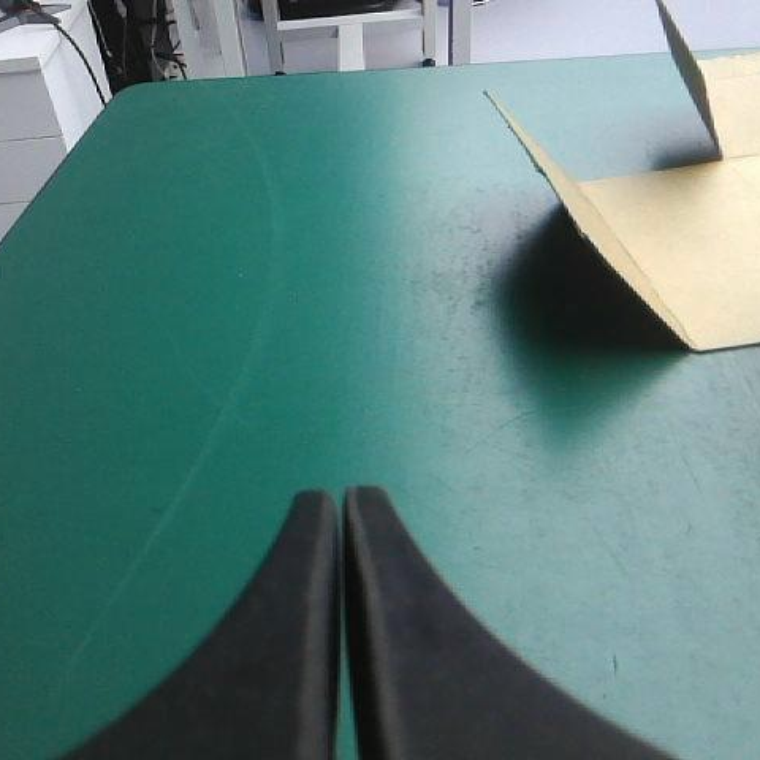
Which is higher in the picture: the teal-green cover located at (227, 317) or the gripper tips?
the teal-green cover located at (227, 317)

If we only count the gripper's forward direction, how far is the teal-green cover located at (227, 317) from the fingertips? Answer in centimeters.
32.5

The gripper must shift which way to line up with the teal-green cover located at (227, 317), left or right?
left

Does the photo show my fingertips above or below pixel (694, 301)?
below

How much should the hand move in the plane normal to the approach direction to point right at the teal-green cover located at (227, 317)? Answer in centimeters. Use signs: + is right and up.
(-5.8, -7.5)

